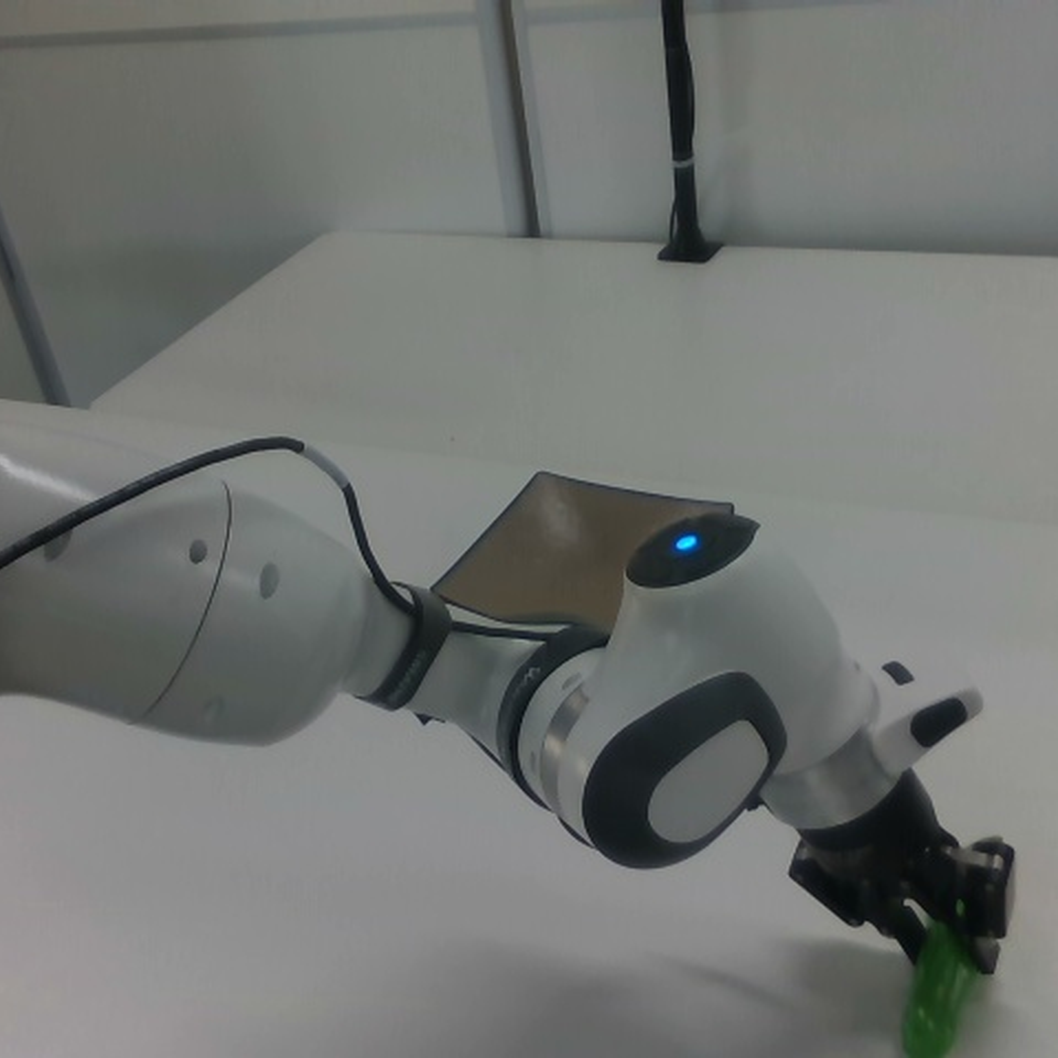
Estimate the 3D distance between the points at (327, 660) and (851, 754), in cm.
29.9
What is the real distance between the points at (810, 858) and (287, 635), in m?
0.425
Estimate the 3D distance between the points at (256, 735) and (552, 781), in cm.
17.8
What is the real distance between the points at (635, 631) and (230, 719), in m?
0.213
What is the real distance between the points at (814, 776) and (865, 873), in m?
0.089
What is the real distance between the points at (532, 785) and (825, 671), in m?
0.162
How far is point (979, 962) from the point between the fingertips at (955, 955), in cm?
2.9
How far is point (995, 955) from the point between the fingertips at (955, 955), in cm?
3.6
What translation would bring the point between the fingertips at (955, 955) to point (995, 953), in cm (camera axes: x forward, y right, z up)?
-3.1, 1.3, 1.1
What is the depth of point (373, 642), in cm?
67.4
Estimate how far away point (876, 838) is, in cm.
73.0
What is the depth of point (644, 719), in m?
0.642
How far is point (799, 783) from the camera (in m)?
0.701
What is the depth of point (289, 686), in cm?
54.0
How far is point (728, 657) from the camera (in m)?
0.652
